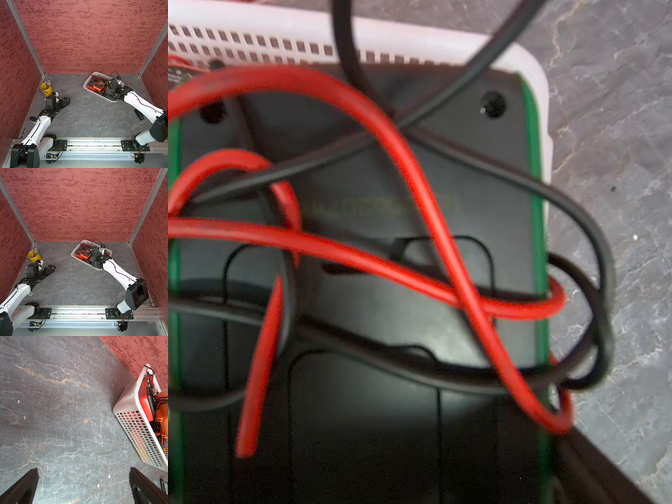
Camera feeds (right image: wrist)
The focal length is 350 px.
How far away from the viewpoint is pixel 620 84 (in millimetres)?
348

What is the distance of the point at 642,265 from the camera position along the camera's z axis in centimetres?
31.4

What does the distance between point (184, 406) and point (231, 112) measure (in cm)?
5.7

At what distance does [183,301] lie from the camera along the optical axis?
6.7 centimetres

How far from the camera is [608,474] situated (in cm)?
7.6

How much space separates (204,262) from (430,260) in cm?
4.9

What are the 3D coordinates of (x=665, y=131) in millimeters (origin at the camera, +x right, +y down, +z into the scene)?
(212, -101, 340)

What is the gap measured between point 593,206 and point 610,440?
0.542 ft

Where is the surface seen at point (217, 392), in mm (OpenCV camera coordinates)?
(-43, 28, 71)

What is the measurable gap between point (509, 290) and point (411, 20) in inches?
14.14

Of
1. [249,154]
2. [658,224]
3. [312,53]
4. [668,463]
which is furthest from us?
[658,224]

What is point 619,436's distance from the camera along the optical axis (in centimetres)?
28.5

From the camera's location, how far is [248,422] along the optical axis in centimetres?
6.6

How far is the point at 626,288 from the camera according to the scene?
1.012ft

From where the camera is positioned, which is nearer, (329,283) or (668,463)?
(329,283)

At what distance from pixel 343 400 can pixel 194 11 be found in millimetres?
284

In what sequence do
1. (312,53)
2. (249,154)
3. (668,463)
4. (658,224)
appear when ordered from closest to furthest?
(249,154), (312,53), (668,463), (658,224)

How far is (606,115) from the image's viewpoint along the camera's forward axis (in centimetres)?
34.1

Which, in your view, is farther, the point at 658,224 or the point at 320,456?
the point at 658,224

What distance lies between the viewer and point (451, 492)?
81 millimetres

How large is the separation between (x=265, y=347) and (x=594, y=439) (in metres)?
0.285

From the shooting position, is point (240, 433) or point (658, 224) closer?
point (240, 433)

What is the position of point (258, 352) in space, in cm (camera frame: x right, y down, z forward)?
(-3.2, 1.8, 6.6)
